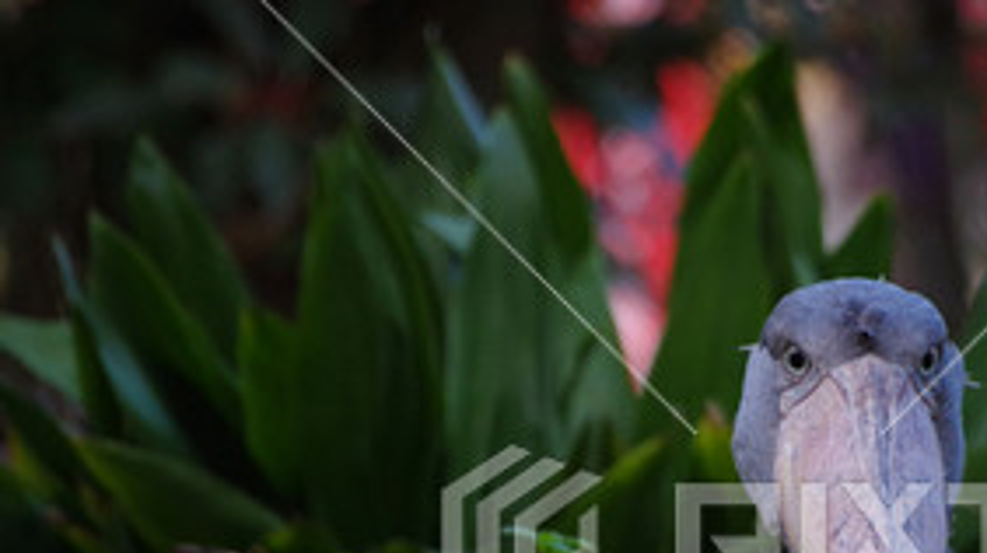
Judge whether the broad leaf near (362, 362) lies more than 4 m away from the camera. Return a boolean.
False
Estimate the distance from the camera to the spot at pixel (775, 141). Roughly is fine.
That's 3.1 m.
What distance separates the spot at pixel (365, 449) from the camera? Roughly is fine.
I'd say 2.9 m.
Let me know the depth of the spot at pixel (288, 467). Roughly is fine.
Roughly 2.9 m from the viewpoint.
